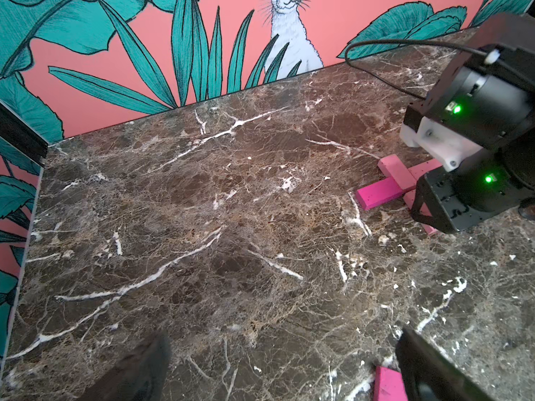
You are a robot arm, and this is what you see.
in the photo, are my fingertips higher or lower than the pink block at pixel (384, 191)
Lower
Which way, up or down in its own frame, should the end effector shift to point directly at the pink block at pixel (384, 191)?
down
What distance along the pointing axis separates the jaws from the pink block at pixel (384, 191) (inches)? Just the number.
10
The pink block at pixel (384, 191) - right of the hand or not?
Yes
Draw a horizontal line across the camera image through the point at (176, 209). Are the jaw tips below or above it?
Below
